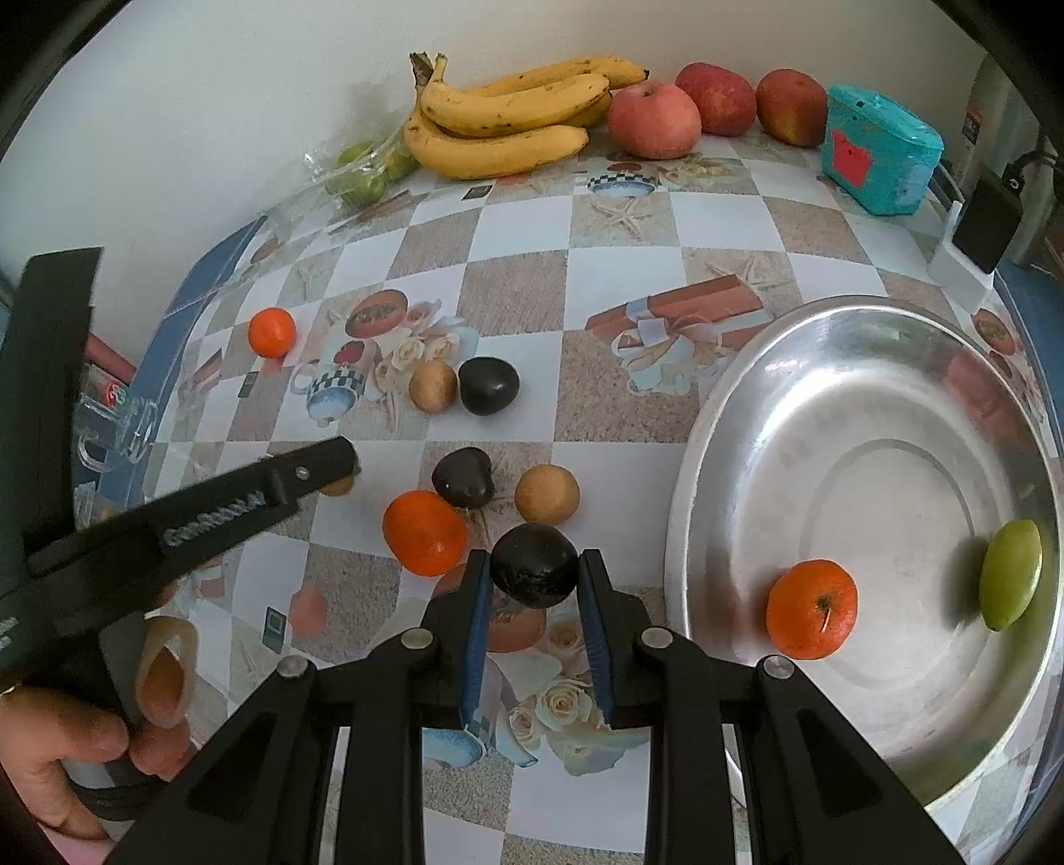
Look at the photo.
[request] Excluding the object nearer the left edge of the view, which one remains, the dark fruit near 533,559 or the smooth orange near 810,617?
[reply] the smooth orange
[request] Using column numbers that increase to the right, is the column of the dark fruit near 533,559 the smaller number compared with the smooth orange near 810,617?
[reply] yes
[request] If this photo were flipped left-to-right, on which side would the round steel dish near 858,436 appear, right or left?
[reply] left
